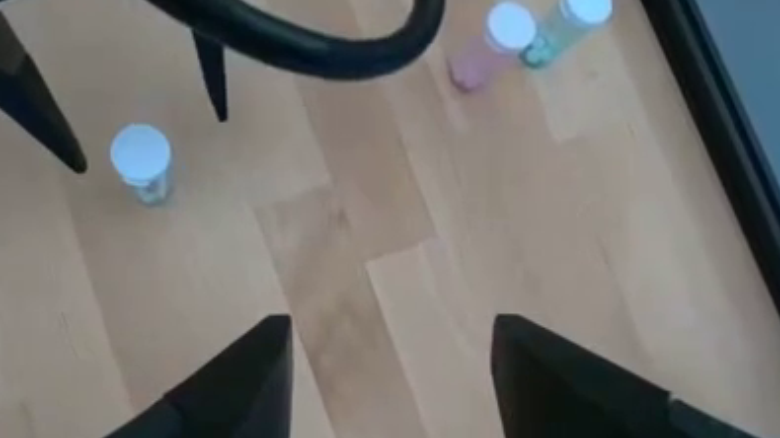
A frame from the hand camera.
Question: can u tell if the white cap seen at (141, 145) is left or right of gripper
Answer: left

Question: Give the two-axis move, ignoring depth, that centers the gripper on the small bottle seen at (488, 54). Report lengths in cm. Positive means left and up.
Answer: [-7.8, +2.8]

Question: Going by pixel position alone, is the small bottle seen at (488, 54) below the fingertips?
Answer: no

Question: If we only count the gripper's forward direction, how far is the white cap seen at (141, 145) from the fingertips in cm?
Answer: 18.6

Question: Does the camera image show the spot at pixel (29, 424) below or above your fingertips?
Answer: below

